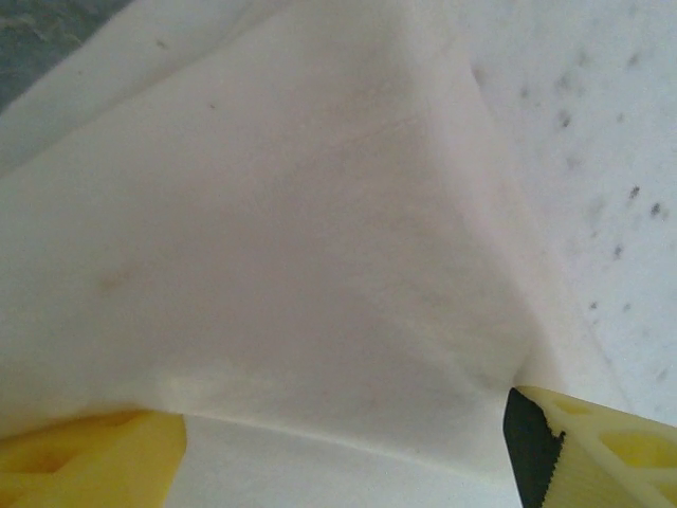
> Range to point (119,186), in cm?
around 7.3 centimetres
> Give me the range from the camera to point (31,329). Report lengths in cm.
around 7.7 centimetres
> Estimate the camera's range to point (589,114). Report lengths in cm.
around 9.4 centimetres
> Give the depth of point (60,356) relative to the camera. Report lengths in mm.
around 80 millimetres
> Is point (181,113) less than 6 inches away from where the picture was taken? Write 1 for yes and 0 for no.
1
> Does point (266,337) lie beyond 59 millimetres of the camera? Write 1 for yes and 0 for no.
1
